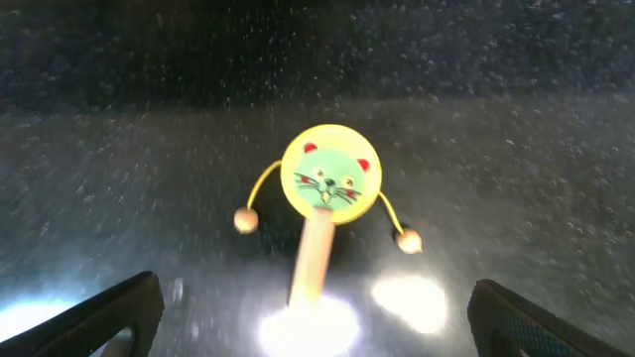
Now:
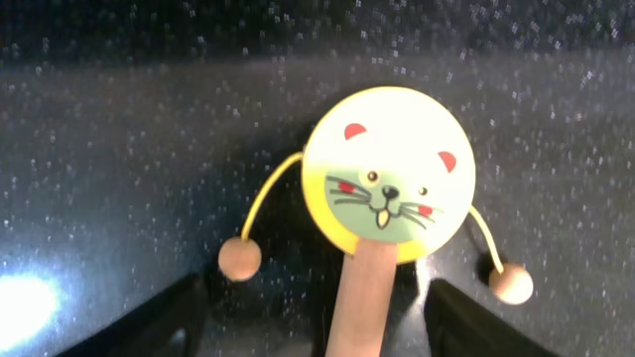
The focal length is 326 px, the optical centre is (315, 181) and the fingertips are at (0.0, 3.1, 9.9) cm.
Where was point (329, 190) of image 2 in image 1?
[295, 180]
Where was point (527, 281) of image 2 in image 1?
[417, 238]
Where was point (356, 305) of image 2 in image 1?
[307, 242]
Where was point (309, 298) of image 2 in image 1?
[286, 246]
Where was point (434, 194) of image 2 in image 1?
[355, 184]
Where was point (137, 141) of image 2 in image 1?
[192, 154]
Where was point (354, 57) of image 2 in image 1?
[313, 106]
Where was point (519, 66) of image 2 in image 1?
[412, 111]
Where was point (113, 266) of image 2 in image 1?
[176, 224]
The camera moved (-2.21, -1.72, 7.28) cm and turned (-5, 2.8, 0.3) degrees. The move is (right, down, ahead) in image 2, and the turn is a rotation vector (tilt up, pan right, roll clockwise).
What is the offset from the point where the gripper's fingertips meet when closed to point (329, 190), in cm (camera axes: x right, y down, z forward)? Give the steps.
Same point in image 1: (295, 180)
Lens distortion: small
Without the rotation = (295, 180) rotated by (5, -2.8, -0.3) degrees = (279, 152)
Parallax in x = 279 - 329 = -50 px
Pixels from centre = 279 - 315 = -36 px
Depth = (focal length · move right - pixels from centre · move ahead) / parallax = (326 · (-2.21) - (-36) · 7.28) / (-50) = (-720.46 - (-262.08)) / (-50) = -458.38 / (-50) = 9.2 cm
Right of the camera = (x - centre x) · depth / focal length = (329 - 315) · 9.2 / 326 = 0.4 cm
Down from the camera = (y - centre y) · depth / focal length = (190 - 181) · 9.2 / 326 = 0.3 cm
Offset = (right, down, depth) - fingertips = (0.4, 0.3, 9.2) - (0.0, 3.1, 9.9) = (0.4, -2.8, -0.7) cm
Is that point where the fingertips would close? no
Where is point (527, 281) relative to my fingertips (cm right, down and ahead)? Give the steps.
Same point in image 1: (417, 238)
Lens distortion: small
Without the rotation = (417, 238) rotated by (5, -2.8, -0.3) degrees = (399, 208)
Parallax in x = 399 - 527 = -128 px
Pixels from centre = 399 - 315 = 84 px
Depth = (focal length · move right - pixels from centre · move ahead) / parallax = (326 · (-2.21) - 84 · 7.28) / (-128) = (-720.46 - 611.52) / (-128) = -1331.98 / (-128) = 10.4 cm
Right of the camera = (x - centre x) · depth / focal length = (527 - 315) · 10.4 / 326 = 6.8 cm
Down from the camera = (y - centre y) · depth / focal length = (281 - 181) · 10.4 / 326 = 3.2 cm
Offset = (right, down, depth) - fingertips = (6.8, 3.2, 10.4) - (0.0, 3.1, 9.9) = (6.8, 0.1, 0.5) cm
Is that point where the fingertips would close? no
